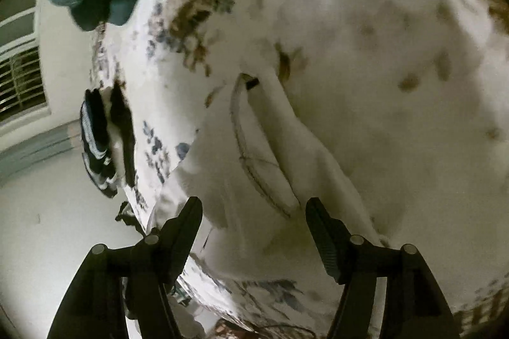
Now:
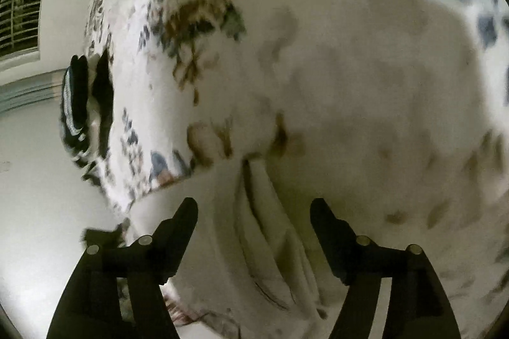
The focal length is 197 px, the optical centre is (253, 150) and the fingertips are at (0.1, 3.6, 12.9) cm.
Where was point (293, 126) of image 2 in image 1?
[290, 45]
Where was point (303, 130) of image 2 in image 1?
[299, 45]
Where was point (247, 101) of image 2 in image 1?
[250, 48]
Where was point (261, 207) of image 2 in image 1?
[278, 135]
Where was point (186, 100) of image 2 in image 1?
[199, 77]
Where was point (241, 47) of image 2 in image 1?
[234, 14]
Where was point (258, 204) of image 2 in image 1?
[275, 133]
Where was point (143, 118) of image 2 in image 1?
[164, 117]
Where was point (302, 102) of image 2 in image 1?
[291, 26]
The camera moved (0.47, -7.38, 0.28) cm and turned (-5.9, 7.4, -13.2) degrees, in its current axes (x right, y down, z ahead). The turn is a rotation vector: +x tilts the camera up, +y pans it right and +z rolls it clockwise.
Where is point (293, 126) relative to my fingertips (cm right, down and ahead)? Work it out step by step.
In image 1: (290, 45)
Lens distortion: too large to triangulate
Depth: about 13.2 cm
Right of the camera: about 2.8 cm
Down from the camera: about -1.7 cm
From the fingertips = (right, down, depth) - fingertips = (2.8, -1.7, 13.2) - (0.1, 3.6, 12.9) = (2.7, -5.3, 0.3) cm
Is that point where the fingertips would close? no
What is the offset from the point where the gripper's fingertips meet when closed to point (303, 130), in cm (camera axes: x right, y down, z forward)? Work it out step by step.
In image 1: (299, 45)
Lens distortion: too large to triangulate
Depth: about 12.9 cm
Right of the camera = (x - centre x) * depth / focal length = (303 - 253) * 12.9 / 197 = 3.3 cm
Down from the camera = (y - centre y) * depth / focal length = (130 - 150) * 12.9 / 197 = -1.3 cm
From the fingertips = (right, down, depth) - fingertips = (3.3, -1.3, 12.9) - (0.1, 3.6, 12.9) = (3.2, -4.9, 0.0) cm
Is that point where the fingertips would close? no
